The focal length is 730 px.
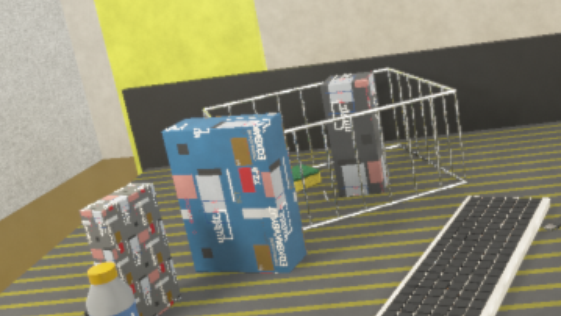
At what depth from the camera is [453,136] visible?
1479mm

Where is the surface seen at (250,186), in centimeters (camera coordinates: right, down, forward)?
(-3.7, 4.0, 100.6)

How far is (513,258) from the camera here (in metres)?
0.899

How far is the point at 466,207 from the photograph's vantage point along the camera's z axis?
107.8 cm

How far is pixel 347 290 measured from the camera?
0.945 m

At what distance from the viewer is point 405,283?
0.892 metres

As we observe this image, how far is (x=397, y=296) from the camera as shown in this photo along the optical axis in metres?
0.867

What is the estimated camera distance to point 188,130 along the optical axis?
1018 mm

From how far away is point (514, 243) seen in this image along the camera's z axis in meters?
0.933

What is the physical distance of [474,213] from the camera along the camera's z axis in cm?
105.0
